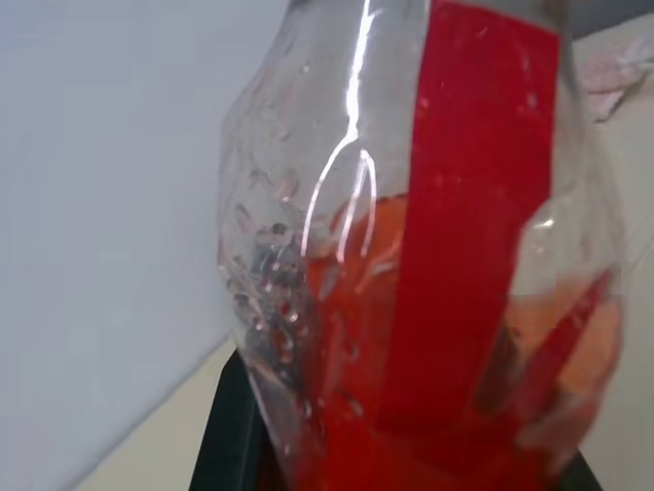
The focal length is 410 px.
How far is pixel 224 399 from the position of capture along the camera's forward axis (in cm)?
6.8

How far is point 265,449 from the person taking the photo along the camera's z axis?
0.207ft

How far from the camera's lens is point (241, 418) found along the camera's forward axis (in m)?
0.06

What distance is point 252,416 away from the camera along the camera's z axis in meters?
0.06

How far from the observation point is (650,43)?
1.565ft

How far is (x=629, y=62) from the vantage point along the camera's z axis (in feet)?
1.53

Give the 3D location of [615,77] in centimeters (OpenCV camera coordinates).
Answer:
(33.5, -19.8, 45.9)

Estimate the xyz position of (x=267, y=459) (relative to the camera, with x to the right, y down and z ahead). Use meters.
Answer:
(-0.009, 0.033, 0.062)

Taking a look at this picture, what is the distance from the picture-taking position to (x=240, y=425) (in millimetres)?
63

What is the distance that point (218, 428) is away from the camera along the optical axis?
2.57 inches
